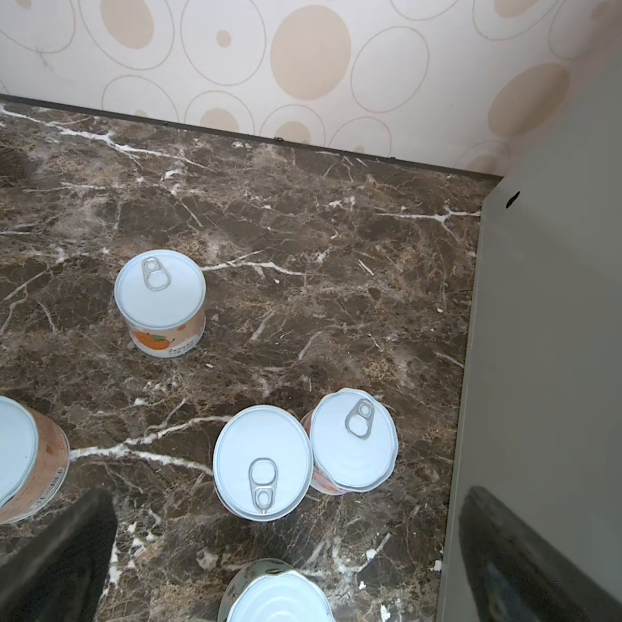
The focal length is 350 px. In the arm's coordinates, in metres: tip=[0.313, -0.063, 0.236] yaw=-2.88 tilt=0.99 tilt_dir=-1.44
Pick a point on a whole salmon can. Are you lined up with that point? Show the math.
Whole salmon can: at (270, 592)
Where the gripper would land, going straight down: (228, 520)
Gap right in the picture ≈ 0.025 m
Gap up in the picture ≈ -0.038 m
Picture right, in the arm's axes = (cos(yaw), sin(yaw)) = (cos(-2.88), sin(-2.88)) = (-0.966, -0.259)
Picture up, in the arm's axes = (-sin(yaw), cos(yaw)) = (0.259, -0.966)
Move = gap right × picture right + gap up × picture up = 0.025 × (-0.966, -0.259) + (-0.038) × (0.259, -0.966) = (-0.034, 0.030) m
Target = tip + move = (0.313, -0.063) + (-0.034, 0.030) = (0.279, -0.033) m
Length of the move = √((-0.034)² + 0.030²) = 0.045 m
Lined up (within 0.02 m)? 0.045 ≥ 0.02, so no
